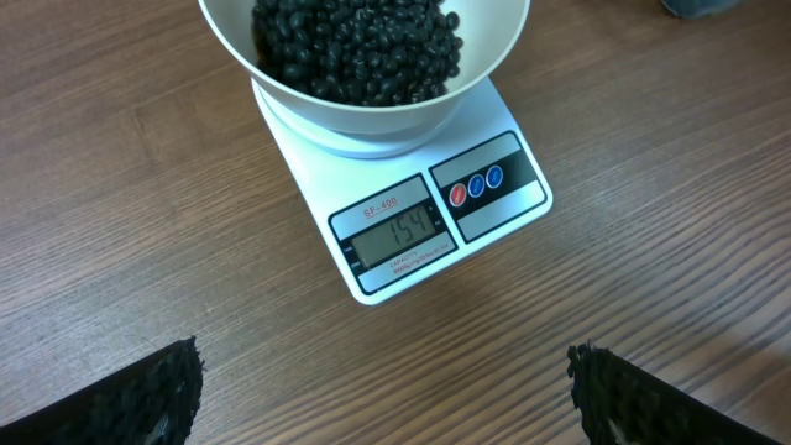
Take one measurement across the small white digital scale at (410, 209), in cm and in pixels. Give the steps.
Actual span ~ 14.9 cm
Edge pixels: (304, 198), (501, 100)
Apparent span = sqrt((501 - 304)**2 + (198 - 100)**2) = 220 px
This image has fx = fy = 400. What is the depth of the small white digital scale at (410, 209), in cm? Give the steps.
Depth = focal length * actual span / apparent span = 400 * 14.9 / 220 = 27.1 cm
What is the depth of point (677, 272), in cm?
29.0
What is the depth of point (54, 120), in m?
0.265
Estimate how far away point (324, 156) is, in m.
0.254
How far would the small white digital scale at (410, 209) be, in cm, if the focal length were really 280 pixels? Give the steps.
Depth = focal length * actual span / apparent span = 280 * 14.9 / 220 = 19.0 cm
